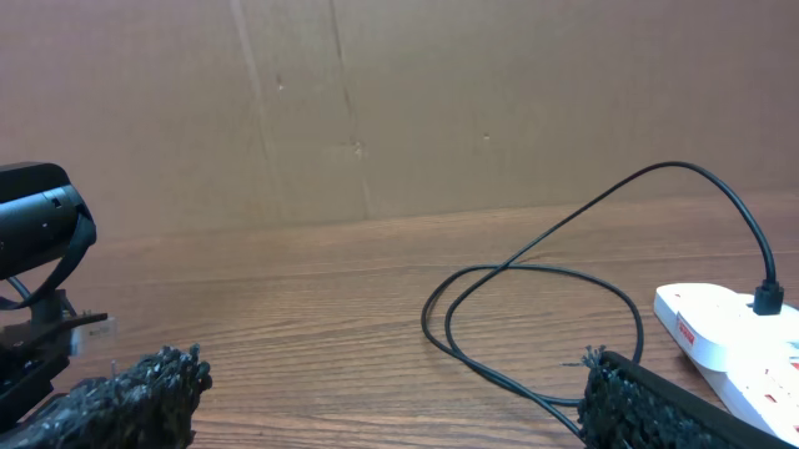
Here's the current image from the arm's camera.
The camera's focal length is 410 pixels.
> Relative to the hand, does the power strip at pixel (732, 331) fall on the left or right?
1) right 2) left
1) right
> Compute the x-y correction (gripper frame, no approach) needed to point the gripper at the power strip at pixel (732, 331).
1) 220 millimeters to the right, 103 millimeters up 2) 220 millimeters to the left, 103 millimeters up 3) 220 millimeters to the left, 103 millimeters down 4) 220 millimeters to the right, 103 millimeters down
4) 220 millimeters to the right, 103 millimeters down
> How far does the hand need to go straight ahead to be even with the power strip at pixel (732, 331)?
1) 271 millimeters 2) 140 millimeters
2) 140 millimeters
